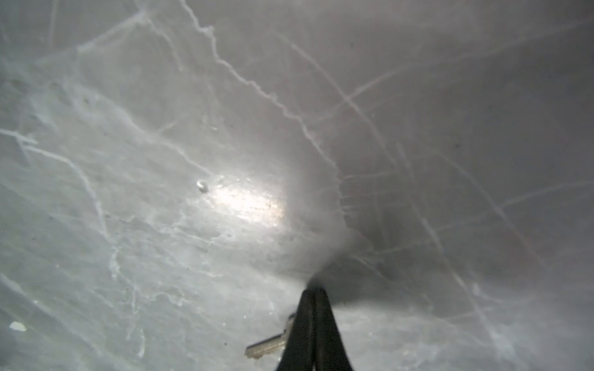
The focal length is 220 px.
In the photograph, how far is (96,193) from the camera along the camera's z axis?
0.10 meters

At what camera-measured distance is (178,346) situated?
0.13 m

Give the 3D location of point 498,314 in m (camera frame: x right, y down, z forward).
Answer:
(0.081, 0.049, 0.082)

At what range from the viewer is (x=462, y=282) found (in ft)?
0.26

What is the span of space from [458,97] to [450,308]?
7.8cm

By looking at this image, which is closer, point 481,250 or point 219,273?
point 481,250

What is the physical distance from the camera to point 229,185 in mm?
84

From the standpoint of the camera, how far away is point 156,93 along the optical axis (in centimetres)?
7.6

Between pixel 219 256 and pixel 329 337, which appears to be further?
pixel 219 256

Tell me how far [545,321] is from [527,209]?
5.1 centimetres

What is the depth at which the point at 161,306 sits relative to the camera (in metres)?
0.12

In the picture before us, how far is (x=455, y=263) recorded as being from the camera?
7.8cm

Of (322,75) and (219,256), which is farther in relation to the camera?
(219,256)

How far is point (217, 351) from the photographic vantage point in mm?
127

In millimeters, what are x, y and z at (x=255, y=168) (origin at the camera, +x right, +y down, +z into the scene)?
(-15, -6, 79)

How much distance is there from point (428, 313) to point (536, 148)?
0.229 feet

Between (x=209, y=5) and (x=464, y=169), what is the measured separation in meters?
0.09
